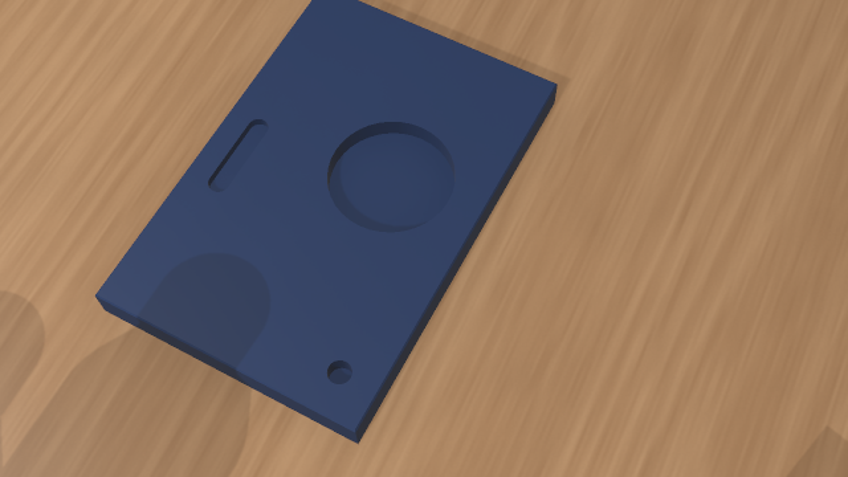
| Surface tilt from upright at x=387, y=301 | 90° |
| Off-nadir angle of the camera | 27° |
